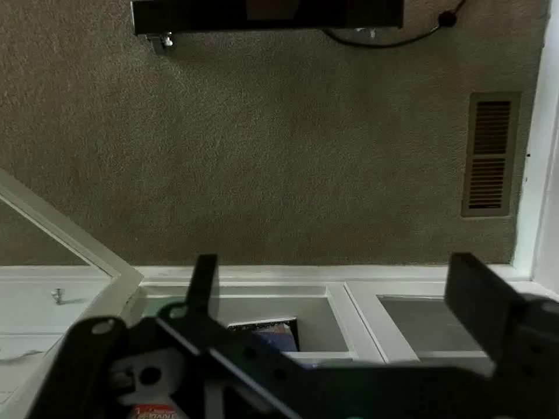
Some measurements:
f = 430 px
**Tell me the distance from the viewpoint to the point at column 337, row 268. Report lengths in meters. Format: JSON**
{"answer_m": 1.184}

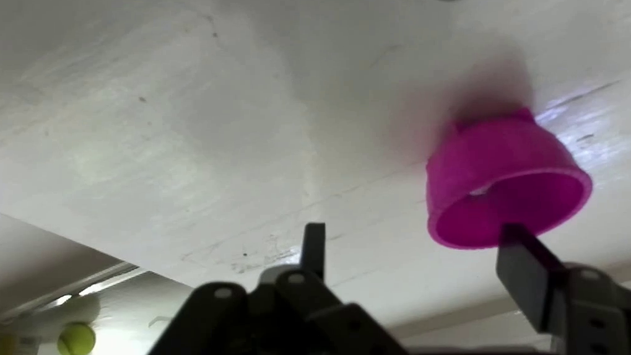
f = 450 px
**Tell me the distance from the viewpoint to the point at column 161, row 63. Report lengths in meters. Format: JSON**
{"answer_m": 0.133}

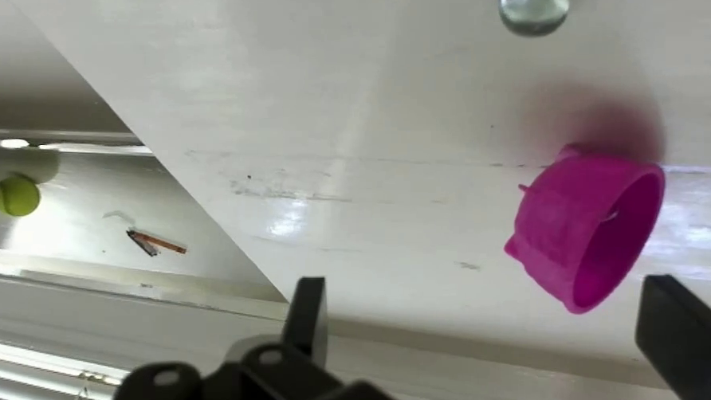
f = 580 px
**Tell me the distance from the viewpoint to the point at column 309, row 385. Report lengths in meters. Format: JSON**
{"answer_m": 0.103}

